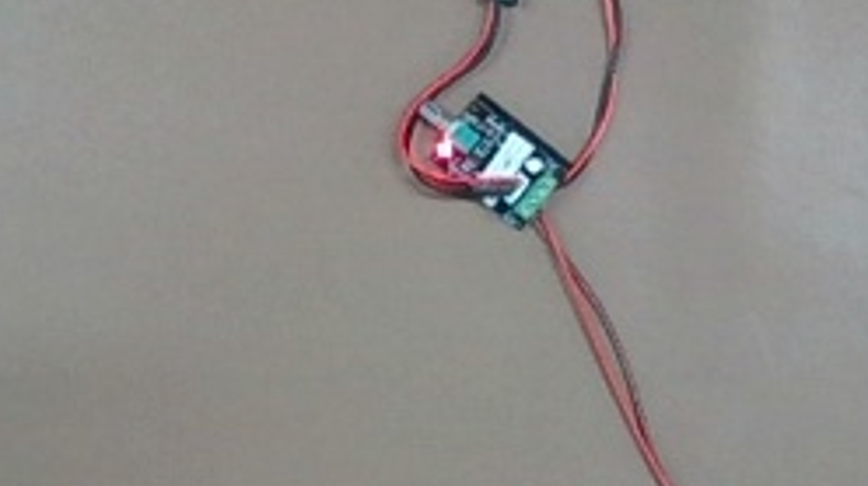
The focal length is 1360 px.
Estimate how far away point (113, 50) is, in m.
0.56
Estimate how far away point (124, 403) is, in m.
0.57
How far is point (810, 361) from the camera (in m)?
0.57
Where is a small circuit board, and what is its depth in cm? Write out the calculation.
Pixel: (491, 145)
Edge pixels: (453, 123), (548, 201)
Apparent size = sqrt((548 - 453)^2 + (201 - 123)^2) = 123 px
Real size: about 5.0 cm
Depth = focal length * real size / apparent size = 1360 * 5.0 / 123 = 55.3 cm
